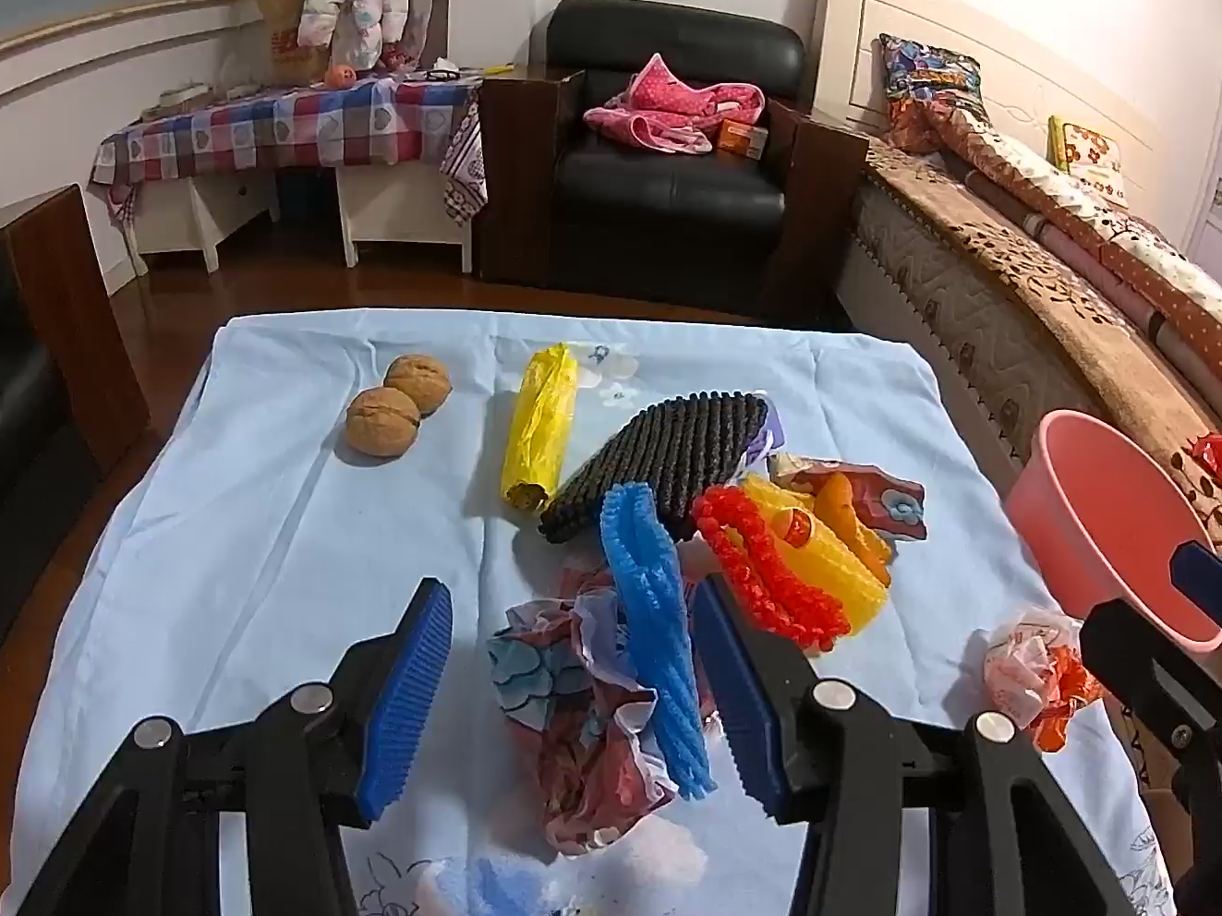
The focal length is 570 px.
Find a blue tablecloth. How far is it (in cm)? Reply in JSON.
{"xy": [228, 521], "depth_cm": 24.0}
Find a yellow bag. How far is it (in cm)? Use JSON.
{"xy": [538, 425], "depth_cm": 26.8}
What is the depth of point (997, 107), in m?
1.30
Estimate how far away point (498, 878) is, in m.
0.15
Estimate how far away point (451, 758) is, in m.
0.18
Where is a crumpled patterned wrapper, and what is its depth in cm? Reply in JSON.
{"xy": [581, 726], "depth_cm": 14.7}
